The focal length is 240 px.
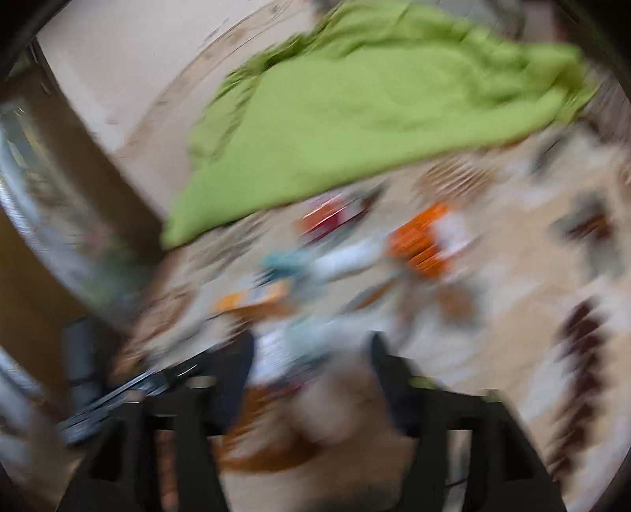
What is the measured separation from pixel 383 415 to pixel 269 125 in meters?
0.571

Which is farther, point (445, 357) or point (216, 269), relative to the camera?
point (216, 269)

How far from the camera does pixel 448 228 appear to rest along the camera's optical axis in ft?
0.624

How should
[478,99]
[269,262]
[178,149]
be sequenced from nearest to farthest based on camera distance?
[269,262] → [478,99] → [178,149]

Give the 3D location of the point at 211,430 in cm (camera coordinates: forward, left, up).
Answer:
(6.5, 3.4, -5.4)

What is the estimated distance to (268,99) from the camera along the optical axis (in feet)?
1.577

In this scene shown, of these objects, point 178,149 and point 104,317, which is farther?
point 178,149

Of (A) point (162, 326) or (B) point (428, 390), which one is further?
(A) point (162, 326)

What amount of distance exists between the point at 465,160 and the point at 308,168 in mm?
295

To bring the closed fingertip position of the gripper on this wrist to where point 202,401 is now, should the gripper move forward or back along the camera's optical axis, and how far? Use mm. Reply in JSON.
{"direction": "back", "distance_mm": 59}

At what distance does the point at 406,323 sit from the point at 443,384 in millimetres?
69

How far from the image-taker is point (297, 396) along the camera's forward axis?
0.204 metres

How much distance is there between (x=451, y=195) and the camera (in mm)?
277

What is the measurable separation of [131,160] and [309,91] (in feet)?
3.345

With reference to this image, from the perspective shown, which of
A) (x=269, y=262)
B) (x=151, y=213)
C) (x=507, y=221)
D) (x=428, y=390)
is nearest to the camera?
(x=428, y=390)

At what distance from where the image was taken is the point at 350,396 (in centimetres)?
18.1

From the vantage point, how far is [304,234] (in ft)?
1.208

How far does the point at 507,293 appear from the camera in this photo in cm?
15.8

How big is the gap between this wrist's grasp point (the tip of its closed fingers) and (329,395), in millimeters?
94

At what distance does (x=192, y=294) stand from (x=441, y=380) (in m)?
0.459

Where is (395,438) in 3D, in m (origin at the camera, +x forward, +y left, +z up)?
(0.137, -0.061, -0.120)

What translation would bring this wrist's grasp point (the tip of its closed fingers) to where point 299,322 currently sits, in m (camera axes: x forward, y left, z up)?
(0.142, 0.014, -0.020)

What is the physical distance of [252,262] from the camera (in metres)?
0.385

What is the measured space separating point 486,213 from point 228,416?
291 millimetres

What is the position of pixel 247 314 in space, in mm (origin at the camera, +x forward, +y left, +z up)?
(302, 82, -54)

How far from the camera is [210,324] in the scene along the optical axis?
341 mm

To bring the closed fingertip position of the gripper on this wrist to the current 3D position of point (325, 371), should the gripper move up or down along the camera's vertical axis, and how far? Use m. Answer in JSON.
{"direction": "down", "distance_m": 0.055}
